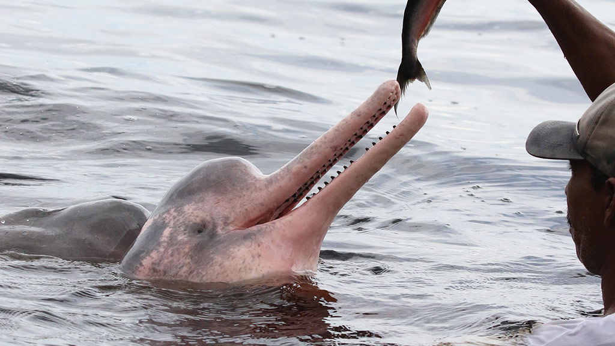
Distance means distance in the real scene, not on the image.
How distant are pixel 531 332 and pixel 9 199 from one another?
26.2 ft

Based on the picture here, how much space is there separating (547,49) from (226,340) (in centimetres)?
2819

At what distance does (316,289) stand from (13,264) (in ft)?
7.25

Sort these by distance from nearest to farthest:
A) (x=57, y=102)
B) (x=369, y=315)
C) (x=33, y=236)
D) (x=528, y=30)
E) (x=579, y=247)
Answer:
(x=579, y=247) < (x=369, y=315) < (x=33, y=236) < (x=57, y=102) < (x=528, y=30)

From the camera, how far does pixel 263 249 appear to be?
35.4 feet

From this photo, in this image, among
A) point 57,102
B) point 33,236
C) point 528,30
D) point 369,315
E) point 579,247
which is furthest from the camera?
point 528,30

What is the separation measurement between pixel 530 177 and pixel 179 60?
12.7 meters

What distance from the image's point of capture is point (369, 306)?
10586mm

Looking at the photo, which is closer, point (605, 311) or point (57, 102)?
point (605, 311)

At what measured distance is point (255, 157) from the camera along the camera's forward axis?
66.7 ft

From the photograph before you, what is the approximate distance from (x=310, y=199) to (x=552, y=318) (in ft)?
5.42

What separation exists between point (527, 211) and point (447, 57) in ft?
58.5

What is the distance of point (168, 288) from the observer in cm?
1081

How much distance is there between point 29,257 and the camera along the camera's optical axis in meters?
12.3

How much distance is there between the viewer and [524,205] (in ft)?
57.7

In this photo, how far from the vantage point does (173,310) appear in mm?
10078

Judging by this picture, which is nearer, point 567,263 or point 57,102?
point 567,263

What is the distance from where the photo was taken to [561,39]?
11.4 meters

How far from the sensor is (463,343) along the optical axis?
869 centimetres

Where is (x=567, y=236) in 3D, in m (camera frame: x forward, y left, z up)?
(15.38, -2.22, -0.55)

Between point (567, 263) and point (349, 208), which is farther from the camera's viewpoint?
point (349, 208)

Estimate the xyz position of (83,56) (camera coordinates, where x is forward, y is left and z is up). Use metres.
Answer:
(30.86, 3.84, 2.00)

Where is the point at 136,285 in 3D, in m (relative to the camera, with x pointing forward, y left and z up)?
(10.91, 1.03, -0.68)
